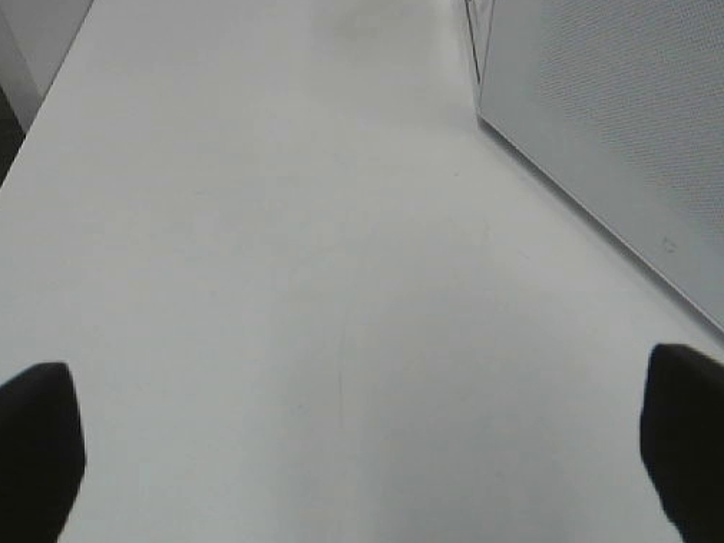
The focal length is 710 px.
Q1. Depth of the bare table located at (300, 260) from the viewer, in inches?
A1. about 18 inches

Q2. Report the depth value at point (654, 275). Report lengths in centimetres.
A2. about 45 centimetres

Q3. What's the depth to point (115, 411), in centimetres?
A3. about 40 centimetres

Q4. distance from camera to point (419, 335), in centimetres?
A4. about 42 centimetres

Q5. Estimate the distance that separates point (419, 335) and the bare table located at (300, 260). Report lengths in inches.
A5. about 4 inches

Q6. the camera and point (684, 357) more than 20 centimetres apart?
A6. no

